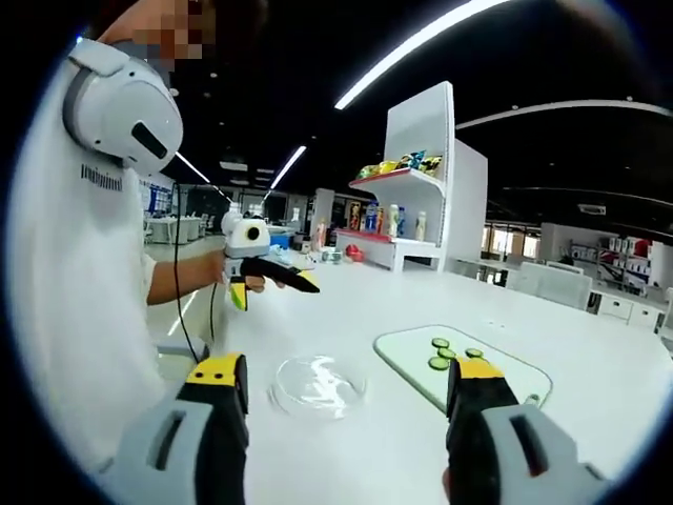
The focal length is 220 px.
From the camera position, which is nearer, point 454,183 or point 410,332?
point 410,332

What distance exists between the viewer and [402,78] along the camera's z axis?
6.905 feet

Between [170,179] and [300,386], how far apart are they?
7.98 meters

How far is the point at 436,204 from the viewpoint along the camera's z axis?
48.38 inches

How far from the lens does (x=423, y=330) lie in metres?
0.40

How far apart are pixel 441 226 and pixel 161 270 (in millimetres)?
1283

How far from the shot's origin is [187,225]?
5119 millimetres

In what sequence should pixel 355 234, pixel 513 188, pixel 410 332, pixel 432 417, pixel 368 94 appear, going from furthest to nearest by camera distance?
pixel 513 188 > pixel 368 94 > pixel 355 234 > pixel 410 332 > pixel 432 417

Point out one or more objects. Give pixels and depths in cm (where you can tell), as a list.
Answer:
- board (505, 368)
- dish (319, 383): 23.4 cm

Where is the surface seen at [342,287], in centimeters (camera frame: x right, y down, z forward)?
(-2.5, 10.8, 69.2)

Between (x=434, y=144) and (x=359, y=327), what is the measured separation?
4.269ft

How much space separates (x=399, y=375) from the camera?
265mm

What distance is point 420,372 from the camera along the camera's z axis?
10.31 inches

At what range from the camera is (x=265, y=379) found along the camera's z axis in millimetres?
222

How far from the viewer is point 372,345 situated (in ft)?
1.14

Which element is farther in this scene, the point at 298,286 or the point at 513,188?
the point at 513,188

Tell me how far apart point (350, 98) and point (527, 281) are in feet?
8.93

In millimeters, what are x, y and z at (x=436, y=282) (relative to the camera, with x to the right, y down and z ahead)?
(388, 131, 937)
